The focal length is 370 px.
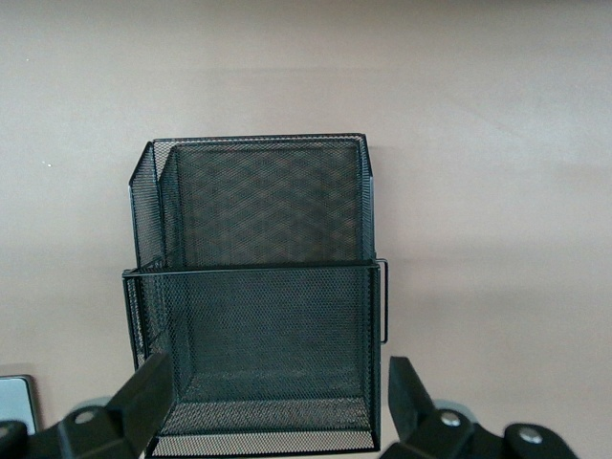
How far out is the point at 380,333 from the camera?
0.375 m

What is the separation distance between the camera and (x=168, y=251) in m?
0.455

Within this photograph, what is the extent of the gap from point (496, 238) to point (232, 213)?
362 millimetres

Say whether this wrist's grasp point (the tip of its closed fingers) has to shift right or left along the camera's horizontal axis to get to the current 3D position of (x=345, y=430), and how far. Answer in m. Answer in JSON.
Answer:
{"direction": "right", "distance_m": 0.052}

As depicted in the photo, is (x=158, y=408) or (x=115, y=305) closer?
(x=158, y=408)

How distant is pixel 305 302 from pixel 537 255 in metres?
0.329

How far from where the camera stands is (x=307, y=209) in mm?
497

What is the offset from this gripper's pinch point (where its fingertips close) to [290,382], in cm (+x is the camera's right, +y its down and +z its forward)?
(-1.5, 15.4, 35.9)

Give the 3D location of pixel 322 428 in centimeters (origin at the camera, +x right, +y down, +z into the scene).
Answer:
(1.6, 21.9, 40.7)

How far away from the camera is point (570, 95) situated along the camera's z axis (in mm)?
480

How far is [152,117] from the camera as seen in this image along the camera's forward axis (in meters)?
0.480

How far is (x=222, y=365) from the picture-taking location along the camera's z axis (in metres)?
0.524

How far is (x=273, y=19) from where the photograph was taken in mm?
465

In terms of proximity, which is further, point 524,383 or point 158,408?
point 524,383

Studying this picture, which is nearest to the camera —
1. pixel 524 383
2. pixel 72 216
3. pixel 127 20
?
pixel 127 20

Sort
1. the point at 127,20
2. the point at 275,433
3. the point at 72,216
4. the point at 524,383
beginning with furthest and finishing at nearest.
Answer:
the point at 524,383 → the point at 72,216 → the point at 127,20 → the point at 275,433

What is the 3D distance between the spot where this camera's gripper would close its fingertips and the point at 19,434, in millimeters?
93

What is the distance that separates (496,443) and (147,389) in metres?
0.110

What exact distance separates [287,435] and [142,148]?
39.5cm

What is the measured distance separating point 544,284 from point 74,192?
2.162ft

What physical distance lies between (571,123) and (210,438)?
0.590 metres

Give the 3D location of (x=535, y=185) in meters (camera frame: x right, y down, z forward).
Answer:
(0.306, -0.062, 0.496)

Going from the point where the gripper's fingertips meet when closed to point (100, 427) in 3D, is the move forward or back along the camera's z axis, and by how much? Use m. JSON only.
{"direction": "back", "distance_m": 0.062}

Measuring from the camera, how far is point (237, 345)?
52.0cm

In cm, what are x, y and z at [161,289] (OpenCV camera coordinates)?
(-17.0, 6.7, 42.5)

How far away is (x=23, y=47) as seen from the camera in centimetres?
46.8

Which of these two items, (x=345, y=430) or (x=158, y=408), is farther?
(x=345, y=430)
